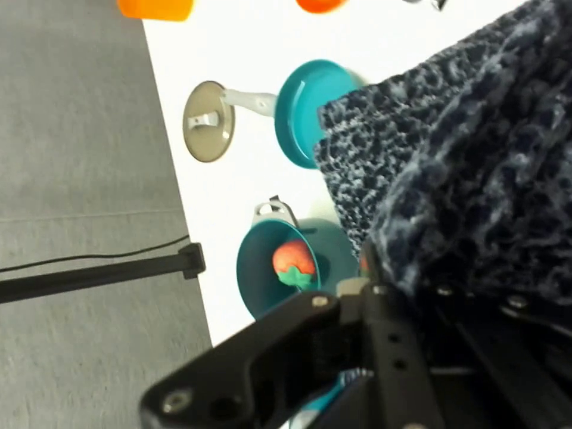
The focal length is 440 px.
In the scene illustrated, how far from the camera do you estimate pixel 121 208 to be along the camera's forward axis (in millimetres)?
950

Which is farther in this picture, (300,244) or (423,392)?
(300,244)

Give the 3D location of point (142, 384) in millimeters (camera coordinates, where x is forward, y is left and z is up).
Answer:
(950, 307, -365)

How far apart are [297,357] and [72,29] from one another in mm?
1020

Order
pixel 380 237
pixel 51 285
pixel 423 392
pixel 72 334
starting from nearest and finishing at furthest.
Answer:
pixel 423 392, pixel 380 237, pixel 51 285, pixel 72 334

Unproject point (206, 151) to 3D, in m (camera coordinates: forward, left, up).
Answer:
(0.575, 0.103, 0.083)

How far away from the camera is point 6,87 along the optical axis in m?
0.828

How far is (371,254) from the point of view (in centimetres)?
14.4

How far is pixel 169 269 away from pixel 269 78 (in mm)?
298

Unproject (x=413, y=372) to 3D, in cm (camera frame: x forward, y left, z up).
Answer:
(8.6, -2.5, -3.1)

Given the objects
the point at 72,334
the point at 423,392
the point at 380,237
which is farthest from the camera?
the point at 72,334

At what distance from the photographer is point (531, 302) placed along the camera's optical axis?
0.379 feet

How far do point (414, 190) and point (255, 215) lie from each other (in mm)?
329

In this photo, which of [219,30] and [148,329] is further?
[148,329]

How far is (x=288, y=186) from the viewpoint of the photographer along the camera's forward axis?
0.496 metres

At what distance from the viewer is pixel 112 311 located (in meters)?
0.939

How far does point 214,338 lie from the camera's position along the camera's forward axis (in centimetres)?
62.2

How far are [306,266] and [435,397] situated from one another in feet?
1.199

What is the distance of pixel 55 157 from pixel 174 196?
260mm

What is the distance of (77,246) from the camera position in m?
0.881

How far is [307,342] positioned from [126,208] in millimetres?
914

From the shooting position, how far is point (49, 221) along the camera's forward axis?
85.1 cm

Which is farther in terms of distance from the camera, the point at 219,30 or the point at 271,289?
the point at 219,30
